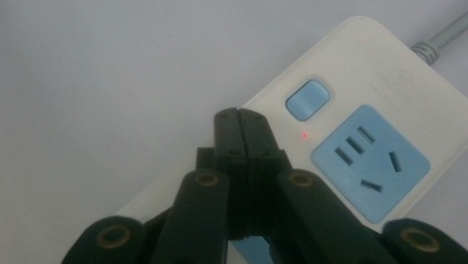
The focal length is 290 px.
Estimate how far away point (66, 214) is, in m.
0.132
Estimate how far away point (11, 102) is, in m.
0.145
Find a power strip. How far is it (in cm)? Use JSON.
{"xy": [374, 124], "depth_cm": 11.4}
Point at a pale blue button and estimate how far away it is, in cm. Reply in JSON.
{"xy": [308, 98], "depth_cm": 11.7}
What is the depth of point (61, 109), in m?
0.144
